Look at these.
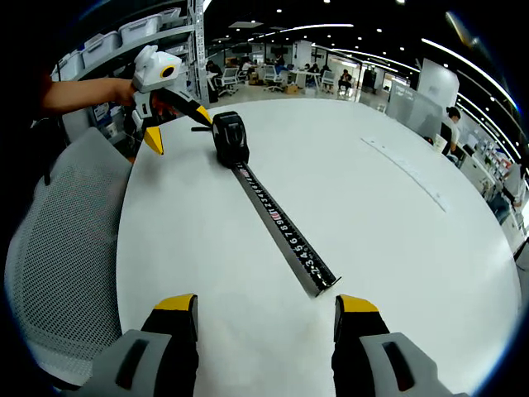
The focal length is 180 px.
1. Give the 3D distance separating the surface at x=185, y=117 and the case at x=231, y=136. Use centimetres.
41.2
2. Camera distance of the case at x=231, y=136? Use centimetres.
25.5
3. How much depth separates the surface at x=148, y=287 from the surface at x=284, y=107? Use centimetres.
39.8
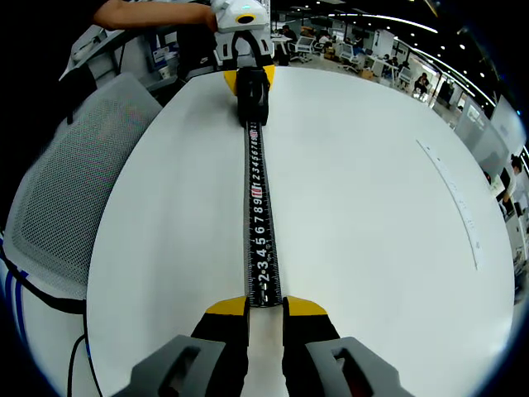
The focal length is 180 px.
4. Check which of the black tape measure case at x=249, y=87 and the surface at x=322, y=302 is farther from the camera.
black tape measure case at x=249, y=87
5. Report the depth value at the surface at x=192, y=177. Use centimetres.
19.1
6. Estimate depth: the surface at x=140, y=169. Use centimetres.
20.4
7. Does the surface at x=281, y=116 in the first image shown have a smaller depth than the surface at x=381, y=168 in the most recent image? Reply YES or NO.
NO
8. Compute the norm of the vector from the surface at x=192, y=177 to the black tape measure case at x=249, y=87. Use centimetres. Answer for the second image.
14.7
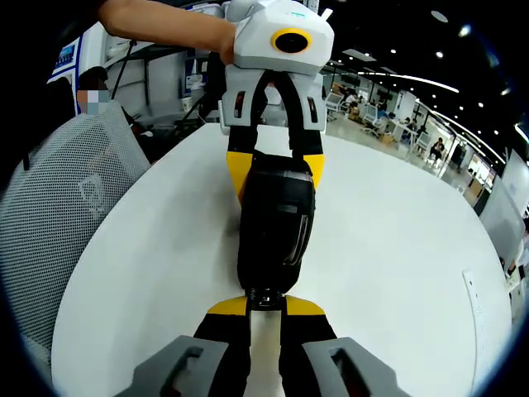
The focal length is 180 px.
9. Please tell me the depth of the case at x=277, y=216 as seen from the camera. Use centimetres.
10.3
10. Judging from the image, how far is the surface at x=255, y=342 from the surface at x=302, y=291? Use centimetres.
6.0
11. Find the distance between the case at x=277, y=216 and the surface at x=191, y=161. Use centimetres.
24.0
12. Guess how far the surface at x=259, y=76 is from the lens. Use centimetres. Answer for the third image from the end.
396.7
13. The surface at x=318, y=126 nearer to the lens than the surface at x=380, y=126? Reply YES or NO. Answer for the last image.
YES
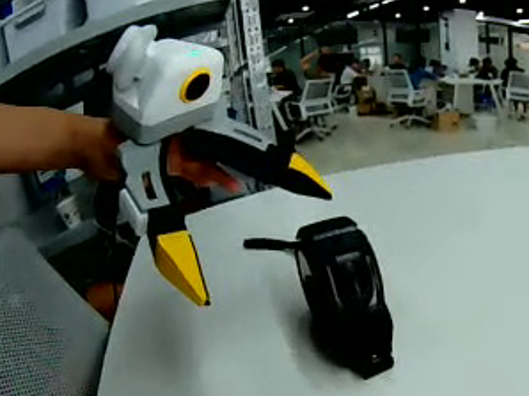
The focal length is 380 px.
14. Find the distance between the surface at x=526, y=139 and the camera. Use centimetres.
340.6
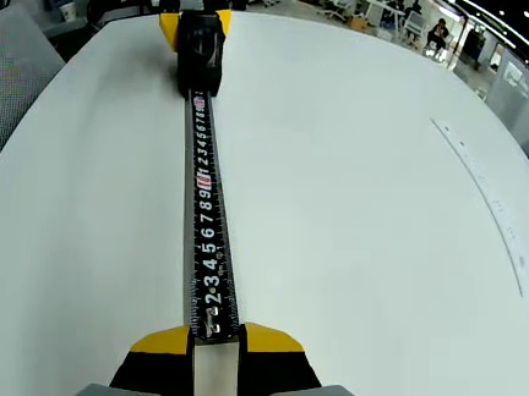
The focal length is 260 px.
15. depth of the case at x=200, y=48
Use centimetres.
21.6
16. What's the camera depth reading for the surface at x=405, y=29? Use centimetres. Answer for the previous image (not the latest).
543.9
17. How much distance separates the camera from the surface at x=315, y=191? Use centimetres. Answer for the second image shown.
17.9
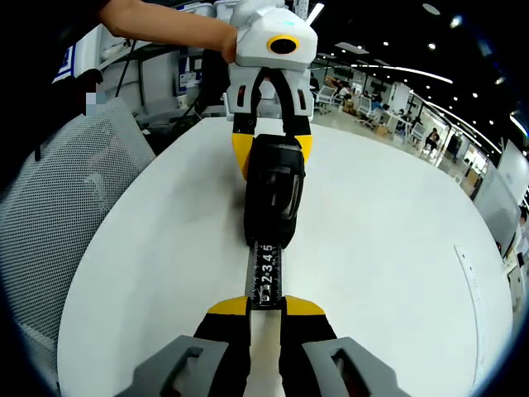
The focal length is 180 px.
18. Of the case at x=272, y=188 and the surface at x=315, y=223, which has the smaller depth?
case at x=272, y=188
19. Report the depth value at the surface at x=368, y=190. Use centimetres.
25.3
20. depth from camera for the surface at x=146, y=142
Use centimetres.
26.9
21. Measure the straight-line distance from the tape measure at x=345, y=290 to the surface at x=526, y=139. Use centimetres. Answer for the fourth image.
426.8
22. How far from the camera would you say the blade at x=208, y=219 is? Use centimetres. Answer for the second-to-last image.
15.4
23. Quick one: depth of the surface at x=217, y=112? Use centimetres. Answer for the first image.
52.0
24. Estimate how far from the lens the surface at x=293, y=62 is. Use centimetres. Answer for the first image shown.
371.5
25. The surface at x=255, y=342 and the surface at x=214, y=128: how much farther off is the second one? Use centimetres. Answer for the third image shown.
31.6
